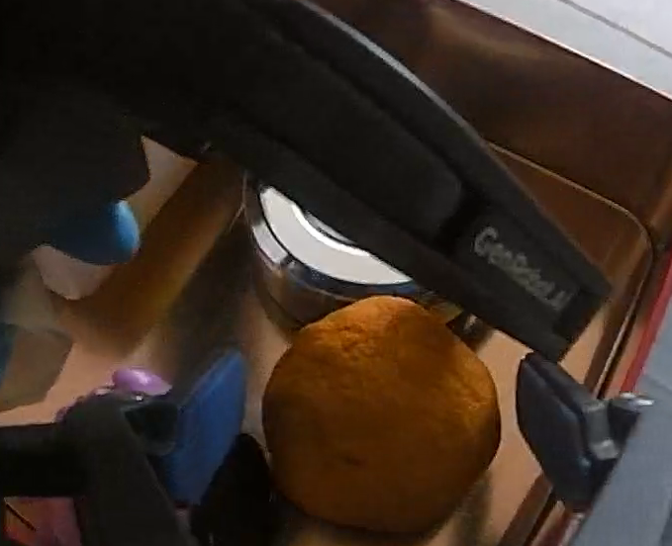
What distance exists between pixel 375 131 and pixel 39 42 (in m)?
0.044

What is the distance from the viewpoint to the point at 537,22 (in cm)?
29.5

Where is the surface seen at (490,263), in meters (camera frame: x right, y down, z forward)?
(0.023, -0.001, 0.109)

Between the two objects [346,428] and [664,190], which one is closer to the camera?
[346,428]

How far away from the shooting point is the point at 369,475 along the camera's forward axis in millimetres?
142

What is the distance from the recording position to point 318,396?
14.2 centimetres

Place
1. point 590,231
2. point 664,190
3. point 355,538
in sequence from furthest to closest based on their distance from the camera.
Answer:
point 590,231
point 664,190
point 355,538

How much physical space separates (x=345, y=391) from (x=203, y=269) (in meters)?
0.106

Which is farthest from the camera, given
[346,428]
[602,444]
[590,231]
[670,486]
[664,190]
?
[590,231]

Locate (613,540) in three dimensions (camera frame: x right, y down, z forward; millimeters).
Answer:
(26, 27, 65)

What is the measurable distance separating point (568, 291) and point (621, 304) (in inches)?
4.23

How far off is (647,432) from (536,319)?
3.8 centimetres

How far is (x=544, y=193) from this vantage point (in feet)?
0.793

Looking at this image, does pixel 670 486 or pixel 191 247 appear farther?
pixel 191 247

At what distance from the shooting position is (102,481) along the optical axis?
0.256ft

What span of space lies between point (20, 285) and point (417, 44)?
0.509ft

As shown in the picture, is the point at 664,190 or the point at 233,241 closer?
the point at 664,190

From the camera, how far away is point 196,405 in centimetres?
11.2

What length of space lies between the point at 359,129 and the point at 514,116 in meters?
0.154

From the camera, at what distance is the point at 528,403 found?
12.2cm

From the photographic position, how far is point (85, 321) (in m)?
0.222

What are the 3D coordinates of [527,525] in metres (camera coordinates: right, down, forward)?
(0.050, 0.069, 0.186)

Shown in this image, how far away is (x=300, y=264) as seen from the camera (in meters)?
0.200
